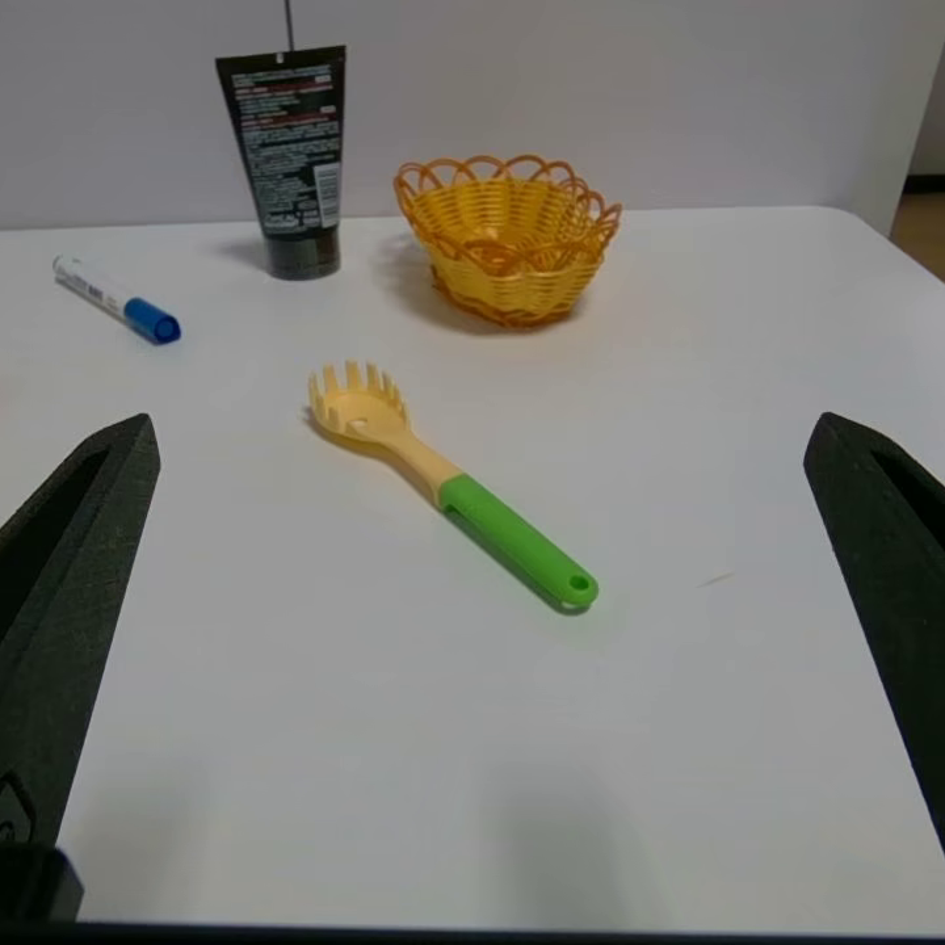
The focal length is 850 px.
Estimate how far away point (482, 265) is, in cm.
45.0
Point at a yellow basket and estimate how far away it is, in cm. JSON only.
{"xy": [512, 225], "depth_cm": 53.5}
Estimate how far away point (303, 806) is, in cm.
23.0
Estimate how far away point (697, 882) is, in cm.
20.9
